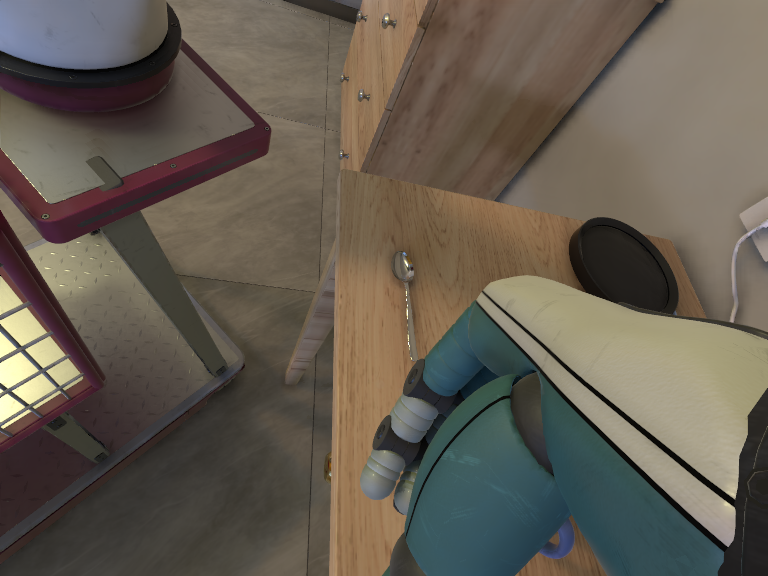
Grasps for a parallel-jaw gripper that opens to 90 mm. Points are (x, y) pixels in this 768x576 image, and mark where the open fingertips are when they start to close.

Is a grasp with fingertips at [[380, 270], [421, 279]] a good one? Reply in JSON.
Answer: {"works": true}

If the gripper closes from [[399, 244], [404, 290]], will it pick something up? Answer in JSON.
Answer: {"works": false, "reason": "blocked"}

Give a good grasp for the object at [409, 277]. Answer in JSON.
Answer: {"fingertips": [[381, 266], [418, 271]]}

